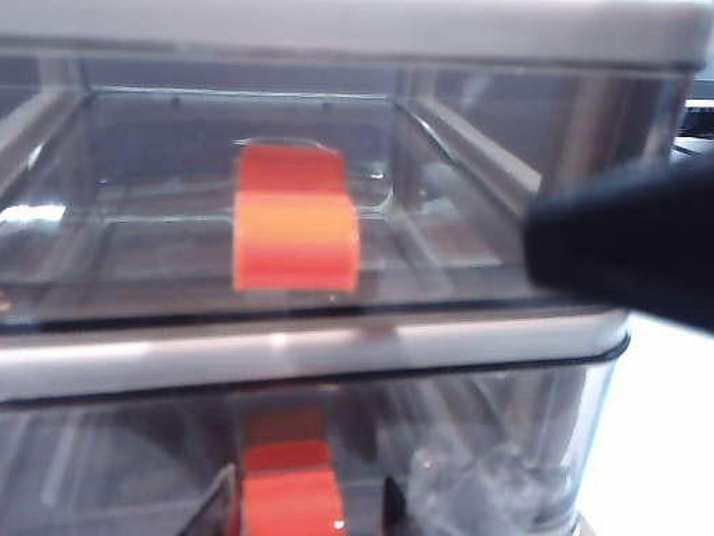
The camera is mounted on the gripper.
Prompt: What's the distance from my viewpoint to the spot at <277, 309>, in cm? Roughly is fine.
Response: about 11 centimeters

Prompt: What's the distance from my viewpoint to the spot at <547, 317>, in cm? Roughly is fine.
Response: about 12 centimeters

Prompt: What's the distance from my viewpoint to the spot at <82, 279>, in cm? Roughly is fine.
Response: about 11 centimeters

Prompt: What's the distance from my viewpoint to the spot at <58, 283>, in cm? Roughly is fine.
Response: about 11 centimeters

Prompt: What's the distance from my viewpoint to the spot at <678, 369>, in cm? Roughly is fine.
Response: about 46 centimeters

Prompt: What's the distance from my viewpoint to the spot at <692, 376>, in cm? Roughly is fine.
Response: about 46 centimeters

